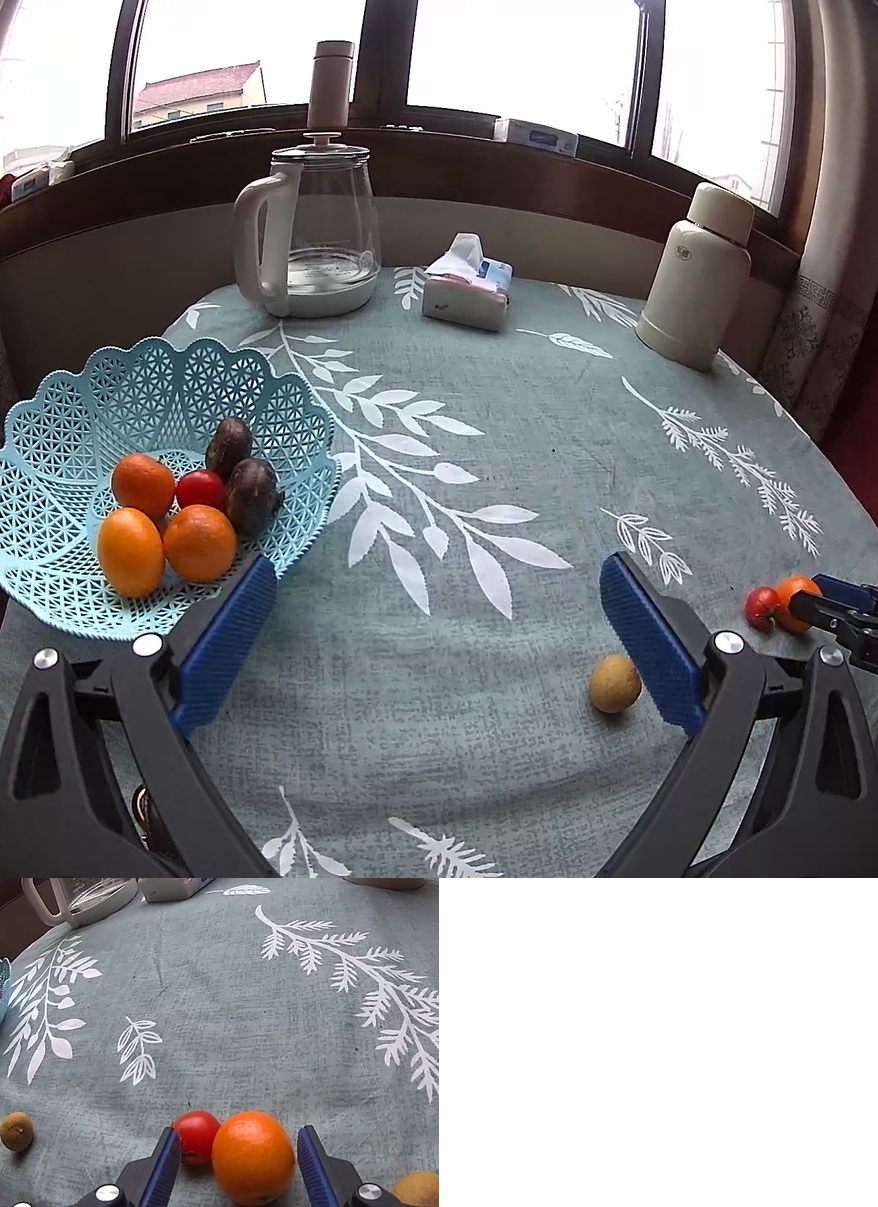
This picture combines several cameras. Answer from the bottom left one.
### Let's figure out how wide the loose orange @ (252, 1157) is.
Approximately 3.3 cm

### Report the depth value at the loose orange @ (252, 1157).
Approximately 11.2 cm

